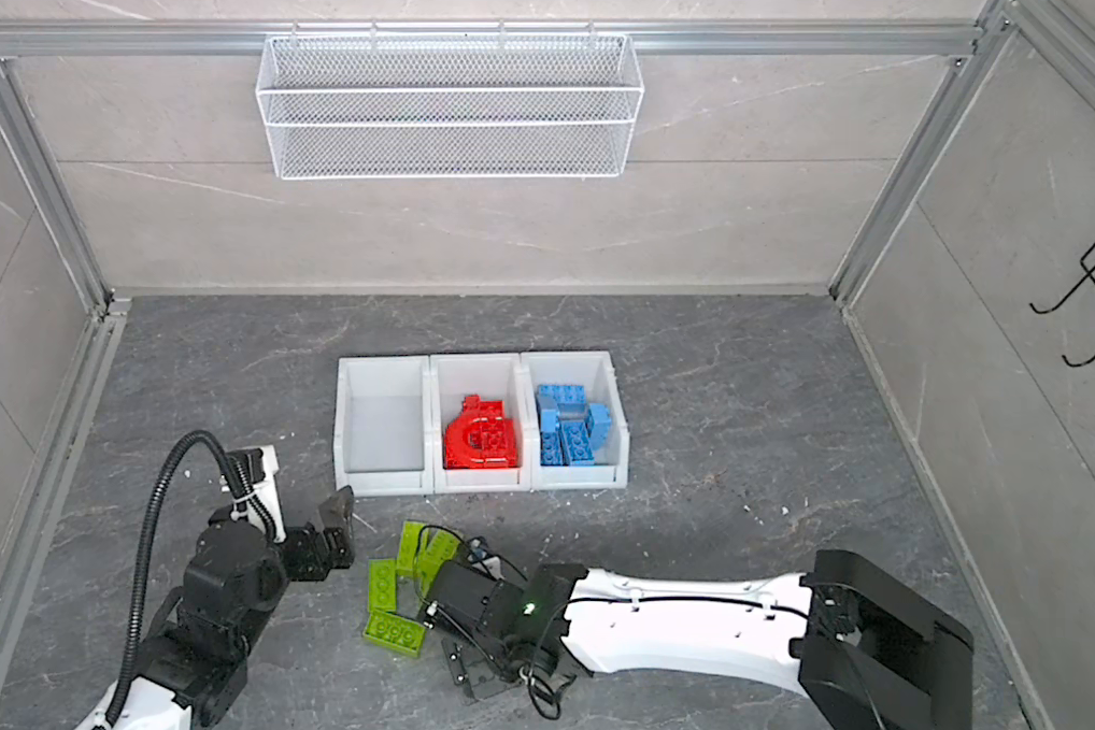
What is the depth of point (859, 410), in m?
1.09
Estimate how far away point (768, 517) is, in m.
0.99
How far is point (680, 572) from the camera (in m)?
0.94
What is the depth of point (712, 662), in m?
0.53
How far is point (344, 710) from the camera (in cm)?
83.7
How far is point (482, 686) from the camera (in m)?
0.76
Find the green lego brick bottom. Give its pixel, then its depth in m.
(392, 629), 0.872 m
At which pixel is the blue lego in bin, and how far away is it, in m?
(553, 447), 1.021 m
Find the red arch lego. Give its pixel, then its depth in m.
(480, 434), 1.015 m
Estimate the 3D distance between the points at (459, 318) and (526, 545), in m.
0.39
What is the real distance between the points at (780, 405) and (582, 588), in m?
0.63
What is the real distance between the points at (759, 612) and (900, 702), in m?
0.09
